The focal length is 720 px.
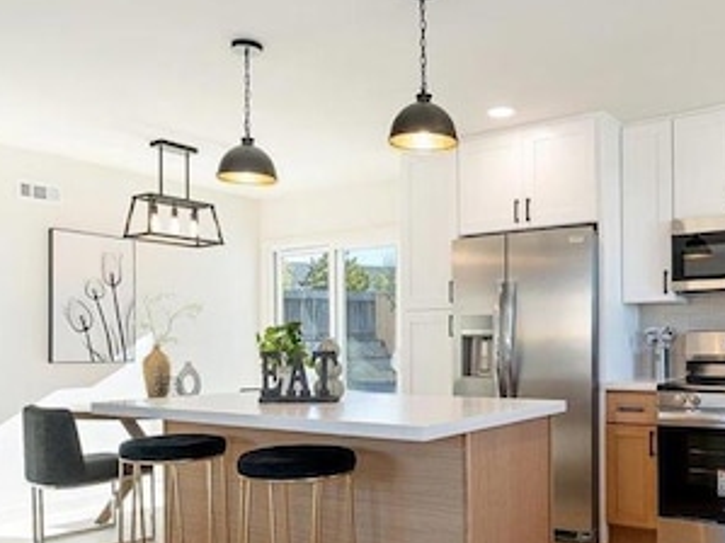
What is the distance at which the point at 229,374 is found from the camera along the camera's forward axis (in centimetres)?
630

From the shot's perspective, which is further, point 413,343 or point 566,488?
point 413,343

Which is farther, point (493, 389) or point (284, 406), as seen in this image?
point (493, 389)

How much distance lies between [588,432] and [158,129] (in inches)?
124

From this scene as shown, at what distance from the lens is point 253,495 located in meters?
2.75

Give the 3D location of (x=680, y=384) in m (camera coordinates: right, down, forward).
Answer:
(1.69, 0.60, 3.57)

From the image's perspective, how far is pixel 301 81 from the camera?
12.3 ft

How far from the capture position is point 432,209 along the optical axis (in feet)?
15.5

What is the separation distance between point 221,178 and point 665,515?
9.11 ft

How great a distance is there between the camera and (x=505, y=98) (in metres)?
3.90

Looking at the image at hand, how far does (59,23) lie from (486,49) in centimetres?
178

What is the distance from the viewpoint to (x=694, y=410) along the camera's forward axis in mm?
3427

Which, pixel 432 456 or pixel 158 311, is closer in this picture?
pixel 432 456

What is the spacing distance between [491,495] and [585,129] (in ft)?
8.35

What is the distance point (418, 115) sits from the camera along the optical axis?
2.58 meters

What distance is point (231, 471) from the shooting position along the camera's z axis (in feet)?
9.40

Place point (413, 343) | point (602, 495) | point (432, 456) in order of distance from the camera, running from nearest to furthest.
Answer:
point (432, 456) → point (602, 495) → point (413, 343)

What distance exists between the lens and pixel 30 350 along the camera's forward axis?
509 centimetres

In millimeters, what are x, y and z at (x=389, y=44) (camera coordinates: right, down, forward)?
(138, -979, 3271)

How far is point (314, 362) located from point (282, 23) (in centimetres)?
139

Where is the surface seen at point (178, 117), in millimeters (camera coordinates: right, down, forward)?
(-1033, -865, 4422)

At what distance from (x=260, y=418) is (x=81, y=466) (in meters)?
2.16

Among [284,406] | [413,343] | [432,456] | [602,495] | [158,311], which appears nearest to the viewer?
[432,456]
